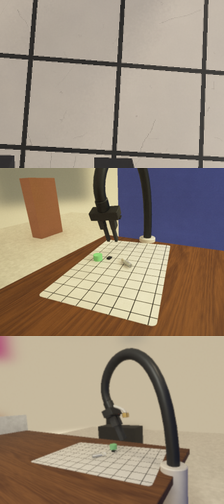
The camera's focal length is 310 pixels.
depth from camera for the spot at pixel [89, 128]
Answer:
It's about 17.3 centimetres away.
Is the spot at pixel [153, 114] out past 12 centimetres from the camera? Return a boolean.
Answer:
True
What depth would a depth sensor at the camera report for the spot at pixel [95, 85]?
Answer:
Depth: 17.7 centimetres.
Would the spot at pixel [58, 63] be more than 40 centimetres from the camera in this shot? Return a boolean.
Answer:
False
